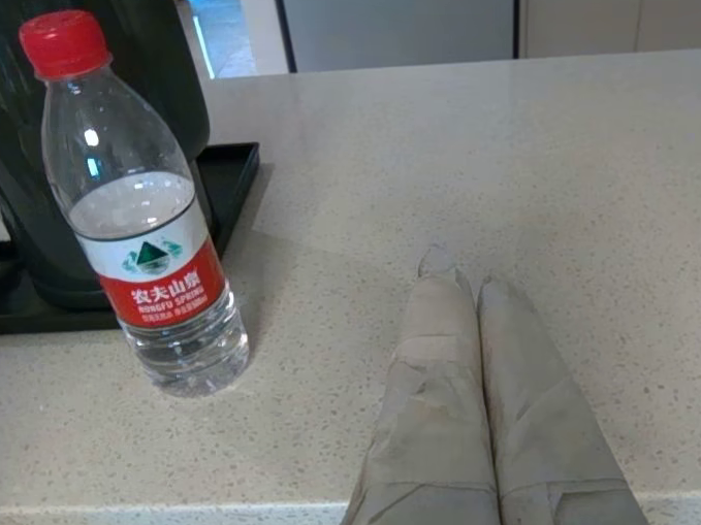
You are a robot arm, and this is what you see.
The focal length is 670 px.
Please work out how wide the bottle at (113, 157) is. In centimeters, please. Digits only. 6.1
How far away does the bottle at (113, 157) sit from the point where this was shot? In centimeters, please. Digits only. 29.2
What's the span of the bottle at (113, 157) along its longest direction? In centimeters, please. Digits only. 20.2
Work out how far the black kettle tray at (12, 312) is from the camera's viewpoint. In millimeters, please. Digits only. 462
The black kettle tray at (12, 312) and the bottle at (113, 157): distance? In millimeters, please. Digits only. 234
